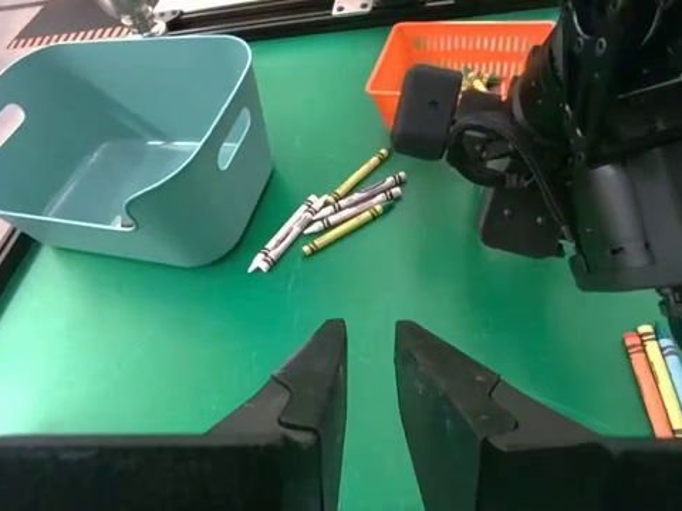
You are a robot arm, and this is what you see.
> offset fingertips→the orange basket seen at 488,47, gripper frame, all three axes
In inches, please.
Right by 5.7 inches, up by 3.9 inches, forward by 15.6 inches
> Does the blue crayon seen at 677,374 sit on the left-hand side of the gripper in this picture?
No
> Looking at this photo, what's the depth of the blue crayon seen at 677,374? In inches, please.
10.9 inches
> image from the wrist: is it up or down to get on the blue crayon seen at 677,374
Down
